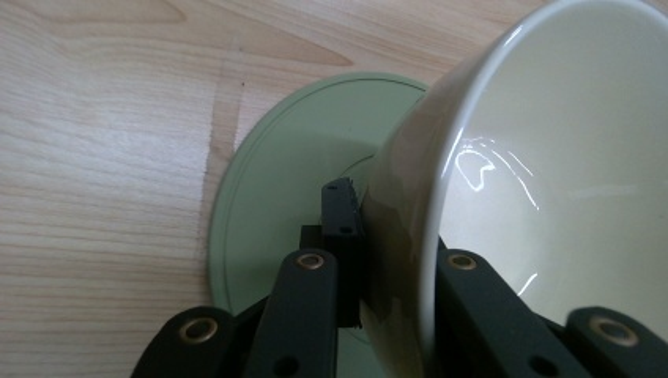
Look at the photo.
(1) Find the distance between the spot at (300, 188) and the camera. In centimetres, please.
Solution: Approx. 13.6 cm
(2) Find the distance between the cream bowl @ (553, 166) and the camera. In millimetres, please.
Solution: Approx. 164 mm
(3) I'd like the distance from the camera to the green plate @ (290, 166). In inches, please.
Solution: Approx. 5.3 in
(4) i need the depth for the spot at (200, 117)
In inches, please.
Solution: Approx. 5.1 in
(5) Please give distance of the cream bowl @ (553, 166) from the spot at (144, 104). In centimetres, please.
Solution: Approx. 18.0 cm
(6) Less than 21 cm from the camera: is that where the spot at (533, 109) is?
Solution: Yes
